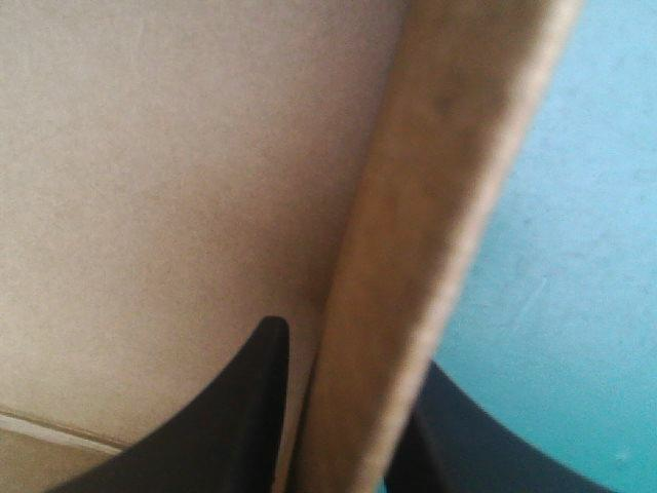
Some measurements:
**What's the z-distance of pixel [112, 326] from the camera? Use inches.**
6.2 inches

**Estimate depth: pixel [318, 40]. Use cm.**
13.1 centimetres

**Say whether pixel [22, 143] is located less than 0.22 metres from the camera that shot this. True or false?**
True

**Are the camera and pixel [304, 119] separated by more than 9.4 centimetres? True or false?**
True

